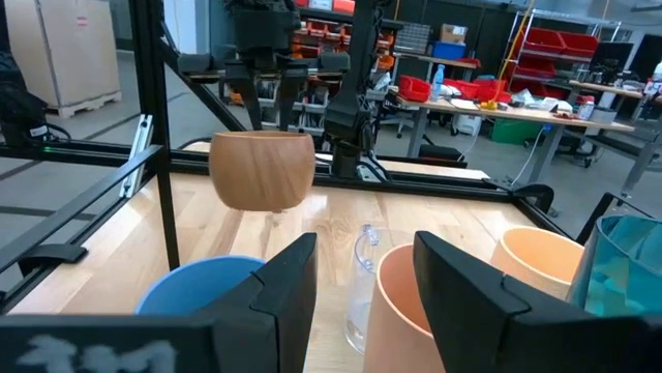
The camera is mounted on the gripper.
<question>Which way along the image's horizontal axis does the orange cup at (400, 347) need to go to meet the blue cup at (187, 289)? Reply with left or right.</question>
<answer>Left.</answer>
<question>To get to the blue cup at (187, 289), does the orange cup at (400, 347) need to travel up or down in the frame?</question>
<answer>Up.</answer>
